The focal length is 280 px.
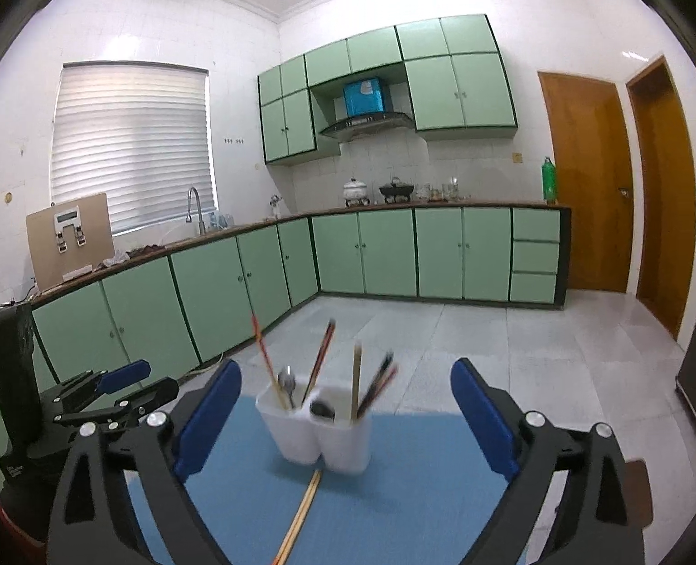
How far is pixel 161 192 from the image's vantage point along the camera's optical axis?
1.663 metres

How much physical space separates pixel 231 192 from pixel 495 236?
2.183 meters

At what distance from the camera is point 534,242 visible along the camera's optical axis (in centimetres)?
159.9

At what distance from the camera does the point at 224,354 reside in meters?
1.665

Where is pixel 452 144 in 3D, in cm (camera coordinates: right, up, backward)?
(91.4, 121.5, -210.0)

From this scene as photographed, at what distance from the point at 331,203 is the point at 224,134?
4.326 ft

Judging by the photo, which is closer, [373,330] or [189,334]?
[189,334]

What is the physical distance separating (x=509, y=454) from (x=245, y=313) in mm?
1865

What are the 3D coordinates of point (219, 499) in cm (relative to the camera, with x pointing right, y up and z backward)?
(-18.8, -31.6, -28.1)

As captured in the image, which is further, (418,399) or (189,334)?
(189,334)

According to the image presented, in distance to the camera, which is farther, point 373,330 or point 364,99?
point 364,99

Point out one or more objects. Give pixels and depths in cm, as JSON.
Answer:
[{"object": "spoon", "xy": [287, 385], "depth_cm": 38.0}, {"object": "blue mat", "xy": [391, 499], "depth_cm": 28.2}, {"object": "white two-compartment utensil holder", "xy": [319, 438], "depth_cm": 31.5}]

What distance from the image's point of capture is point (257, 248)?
1.859 meters

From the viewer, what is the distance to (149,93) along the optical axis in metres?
1.340

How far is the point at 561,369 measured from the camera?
1.076 metres

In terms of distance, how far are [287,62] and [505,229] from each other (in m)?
2.478

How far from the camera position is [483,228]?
69.19 inches

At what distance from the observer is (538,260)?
162.0 centimetres
